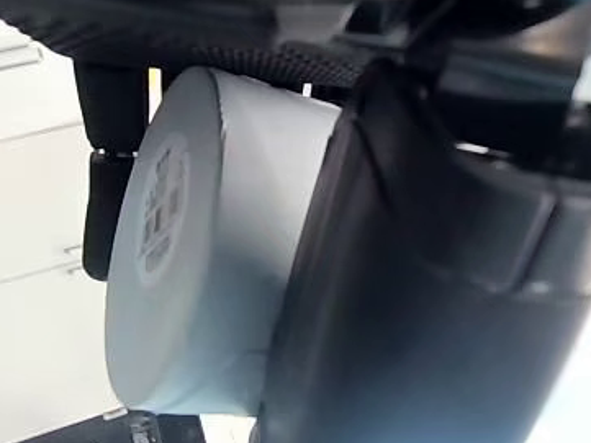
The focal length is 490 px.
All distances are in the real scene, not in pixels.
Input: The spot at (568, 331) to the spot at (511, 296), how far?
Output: Around 0.012 meters, point to point.
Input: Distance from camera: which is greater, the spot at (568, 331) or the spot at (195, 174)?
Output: The spot at (195, 174).
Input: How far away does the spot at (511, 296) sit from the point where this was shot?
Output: Somewhere near 0.062 meters.
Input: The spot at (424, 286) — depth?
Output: That's 0.063 meters.
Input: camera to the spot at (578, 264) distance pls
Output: The camera is 0.061 meters from the spot at (578, 264).
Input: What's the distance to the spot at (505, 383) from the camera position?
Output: Approximately 0.069 meters.
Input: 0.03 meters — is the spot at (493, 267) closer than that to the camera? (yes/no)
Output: No.
